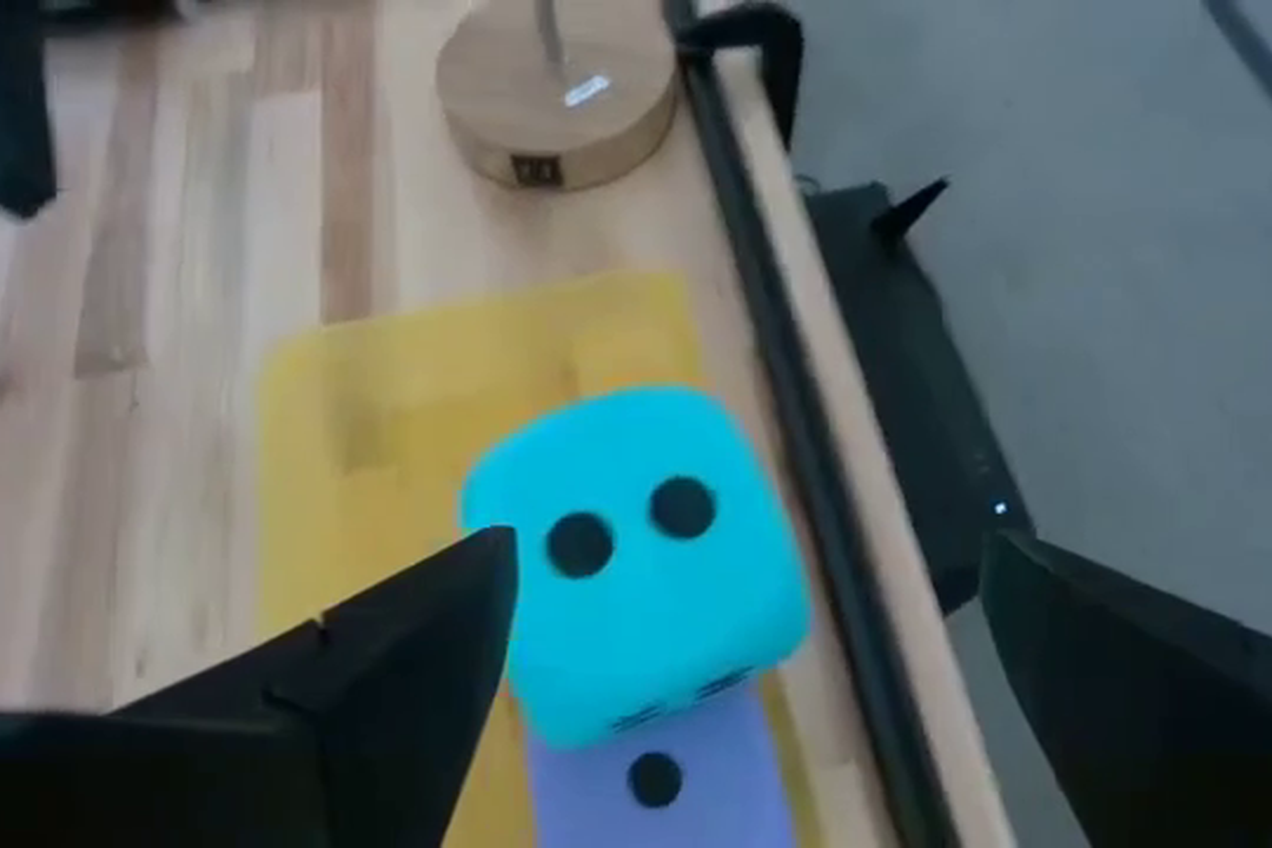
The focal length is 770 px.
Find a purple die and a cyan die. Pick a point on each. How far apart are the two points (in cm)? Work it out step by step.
Purple die: at (674, 785), depth ≈ 24.2 cm
Cyan die: at (665, 597), depth ≈ 18.8 cm
Gap in the image plane ≈ 7.2 cm
Depth gap = 24.2 - 18.8 = 5.4 cm
Straight-line distance = √(gap in the image plane² + depth gap²) = √(7.2² + 5.4²) = 9.0 cm
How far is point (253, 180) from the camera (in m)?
0.45
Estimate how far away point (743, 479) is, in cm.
20.1
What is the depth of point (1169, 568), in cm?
119.7
